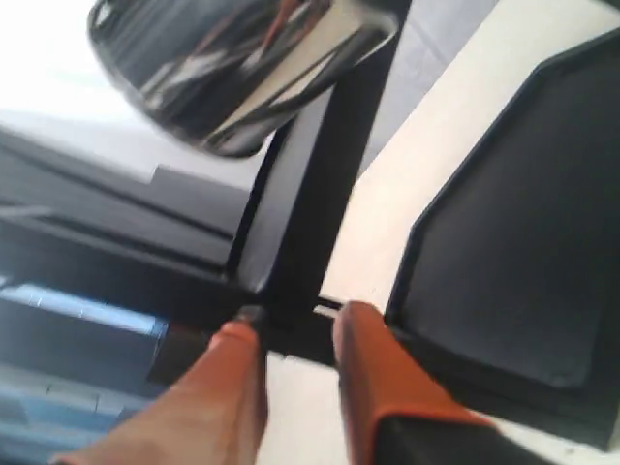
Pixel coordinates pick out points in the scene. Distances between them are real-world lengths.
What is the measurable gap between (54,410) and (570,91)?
307.1 centimetres

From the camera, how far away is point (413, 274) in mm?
434

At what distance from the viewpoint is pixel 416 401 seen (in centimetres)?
7.5

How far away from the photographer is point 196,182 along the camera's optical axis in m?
0.959

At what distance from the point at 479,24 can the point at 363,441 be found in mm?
564

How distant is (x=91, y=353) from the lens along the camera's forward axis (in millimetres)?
2504

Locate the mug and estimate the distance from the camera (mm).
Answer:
[233, 68], 159 mm

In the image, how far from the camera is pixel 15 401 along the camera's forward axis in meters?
2.626

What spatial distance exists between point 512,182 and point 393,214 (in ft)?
0.803

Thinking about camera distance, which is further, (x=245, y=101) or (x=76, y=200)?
(x=76, y=200)

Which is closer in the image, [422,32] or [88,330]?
[422,32]

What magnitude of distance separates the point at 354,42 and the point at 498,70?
332 millimetres

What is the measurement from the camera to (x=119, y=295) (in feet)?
0.599

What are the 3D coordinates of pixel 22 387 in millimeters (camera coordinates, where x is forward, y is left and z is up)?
(2552, 1515, -930)

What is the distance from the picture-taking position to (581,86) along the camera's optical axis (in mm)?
300

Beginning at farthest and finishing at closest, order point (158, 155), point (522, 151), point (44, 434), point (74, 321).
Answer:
point (44, 434), point (74, 321), point (158, 155), point (522, 151)

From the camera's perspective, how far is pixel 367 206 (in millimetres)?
678

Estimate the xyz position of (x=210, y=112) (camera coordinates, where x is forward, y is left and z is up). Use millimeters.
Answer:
(165, 34, 34)

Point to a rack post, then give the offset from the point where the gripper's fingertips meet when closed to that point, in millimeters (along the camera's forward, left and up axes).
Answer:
[301, 223], offset (73, 2, 27)
